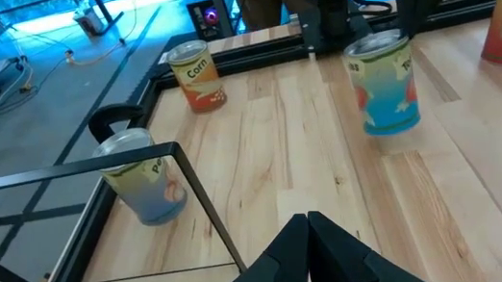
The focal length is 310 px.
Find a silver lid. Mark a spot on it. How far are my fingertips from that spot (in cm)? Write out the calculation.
Where the fingertips would meet: at (305, 226), depth ≈ 11.0 cm
Silver lid: at (188, 49), depth ≈ 49.4 cm
Forward = object depth − fingertip depth = 49.4 − 11.0 = 38.4 cm
Right of the fingertips ≈ -14.9 cm
Down from the fingertips ≈ -21.3 cm
Distance = √(forward² + right² + down²) = √(38.4² + (-14.9)² + (-21.3)²) = 46.4 cm
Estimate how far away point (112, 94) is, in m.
2.545
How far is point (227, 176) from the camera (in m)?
0.418
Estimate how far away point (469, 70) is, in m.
0.467
